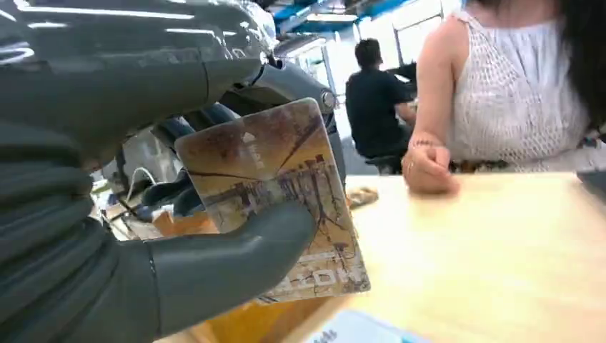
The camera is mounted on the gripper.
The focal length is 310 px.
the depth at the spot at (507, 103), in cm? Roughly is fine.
58 centimetres
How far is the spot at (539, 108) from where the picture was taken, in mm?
557 millimetres
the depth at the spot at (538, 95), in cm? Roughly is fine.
55 centimetres
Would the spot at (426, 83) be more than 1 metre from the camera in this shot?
no
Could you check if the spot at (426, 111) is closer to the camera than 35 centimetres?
no
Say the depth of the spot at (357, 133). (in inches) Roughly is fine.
82 inches
